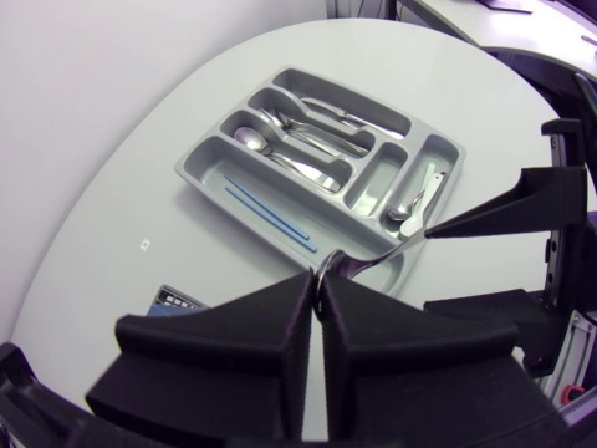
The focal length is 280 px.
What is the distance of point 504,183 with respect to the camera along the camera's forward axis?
1.199ft

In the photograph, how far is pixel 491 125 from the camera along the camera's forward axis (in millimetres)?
417

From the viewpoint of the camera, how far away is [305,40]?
0.599m

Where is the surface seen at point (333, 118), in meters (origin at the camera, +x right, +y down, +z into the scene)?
(0.060, -0.180, 0.458)

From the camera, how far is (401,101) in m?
0.466

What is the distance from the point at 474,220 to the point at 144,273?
1.427 feet

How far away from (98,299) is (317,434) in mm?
399

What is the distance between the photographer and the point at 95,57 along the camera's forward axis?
0.384 metres

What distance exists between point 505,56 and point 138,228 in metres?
2.121

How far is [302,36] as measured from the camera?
60.9cm

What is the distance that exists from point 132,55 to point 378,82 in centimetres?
53.8

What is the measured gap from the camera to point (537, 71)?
47.01 inches

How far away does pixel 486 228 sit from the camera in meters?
0.117

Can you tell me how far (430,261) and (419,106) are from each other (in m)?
0.298

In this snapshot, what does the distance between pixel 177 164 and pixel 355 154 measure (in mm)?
273

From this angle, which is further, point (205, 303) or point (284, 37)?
point (284, 37)

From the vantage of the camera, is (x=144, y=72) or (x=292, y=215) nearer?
(x=292, y=215)

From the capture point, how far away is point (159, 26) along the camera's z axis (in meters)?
0.469

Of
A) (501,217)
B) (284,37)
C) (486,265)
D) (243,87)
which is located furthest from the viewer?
(284,37)

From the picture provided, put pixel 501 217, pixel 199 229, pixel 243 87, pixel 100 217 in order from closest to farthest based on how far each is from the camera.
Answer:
pixel 501 217
pixel 199 229
pixel 100 217
pixel 243 87

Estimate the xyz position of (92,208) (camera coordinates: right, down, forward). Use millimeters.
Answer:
(-426, -23, 469)

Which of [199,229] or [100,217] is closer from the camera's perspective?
[199,229]

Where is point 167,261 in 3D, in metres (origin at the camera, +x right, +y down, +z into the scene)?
(-0.200, 0.060, 0.396)
